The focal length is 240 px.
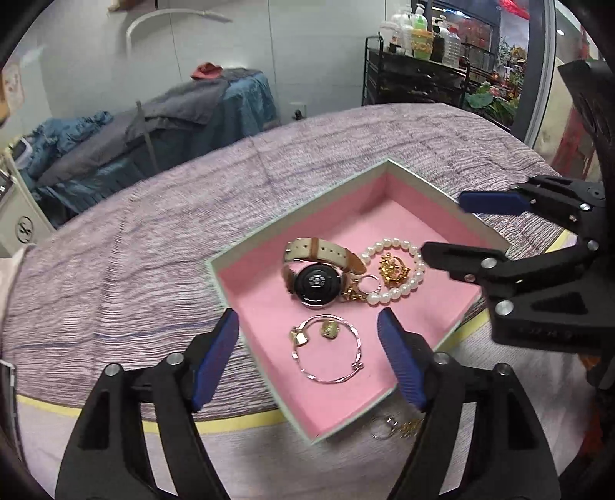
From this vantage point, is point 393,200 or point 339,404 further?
point 393,200

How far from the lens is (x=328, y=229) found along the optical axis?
227 mm

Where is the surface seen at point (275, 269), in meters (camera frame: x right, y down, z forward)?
(-0.028, 0.018, 0.212)

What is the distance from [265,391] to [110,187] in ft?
3.663

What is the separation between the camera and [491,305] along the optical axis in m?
0.072

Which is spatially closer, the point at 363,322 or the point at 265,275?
the point at 363,322

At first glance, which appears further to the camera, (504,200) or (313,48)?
(313,48)

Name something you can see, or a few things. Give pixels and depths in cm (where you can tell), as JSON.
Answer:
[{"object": "tan strap", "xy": [328, 252], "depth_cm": 15.4}, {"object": "pink-lined box", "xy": [388, 169], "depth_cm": 22.3}, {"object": "silver bangle", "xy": [326, 379]}, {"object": "pearl bracelet", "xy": [399, 292]}, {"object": "gold ornament", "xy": [392, 269], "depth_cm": 19.3}]

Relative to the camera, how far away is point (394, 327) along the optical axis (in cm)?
9.4

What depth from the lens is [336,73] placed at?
3.336ft

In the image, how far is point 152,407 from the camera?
0.431ft

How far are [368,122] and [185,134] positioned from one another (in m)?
0.597

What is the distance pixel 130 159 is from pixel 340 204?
90.0cm

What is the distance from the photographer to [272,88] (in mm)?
1109

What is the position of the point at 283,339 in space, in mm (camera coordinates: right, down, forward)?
(-18, 71, 175)

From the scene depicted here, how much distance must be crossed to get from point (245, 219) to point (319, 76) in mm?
1200

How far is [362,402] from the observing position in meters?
0.138

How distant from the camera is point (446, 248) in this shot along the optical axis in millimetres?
112
